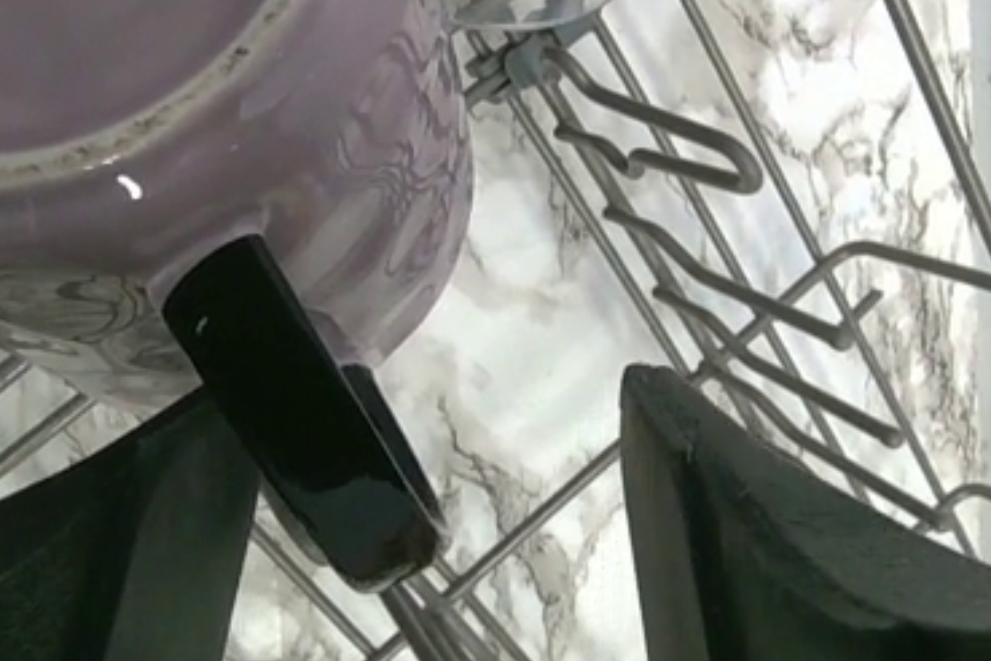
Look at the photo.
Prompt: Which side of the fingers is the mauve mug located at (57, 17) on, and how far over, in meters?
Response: left by 0.038

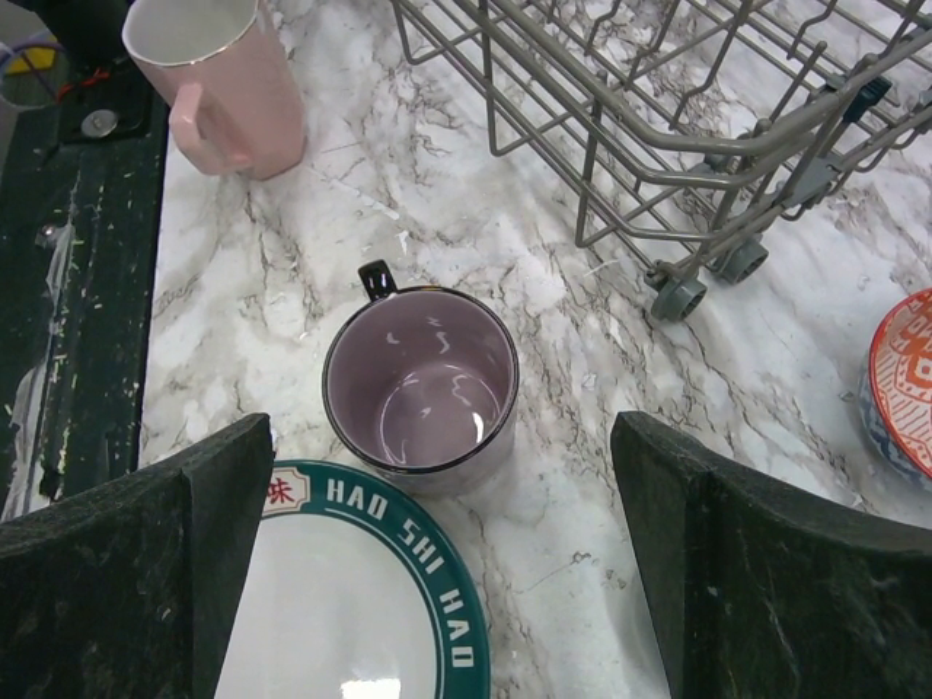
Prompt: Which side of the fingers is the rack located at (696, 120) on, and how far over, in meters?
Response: right by 0.177

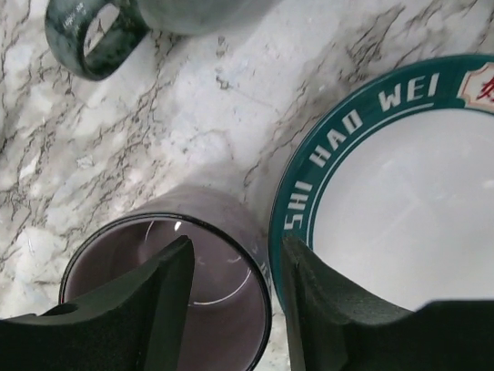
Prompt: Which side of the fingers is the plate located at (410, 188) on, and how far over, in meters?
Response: right by 0.099

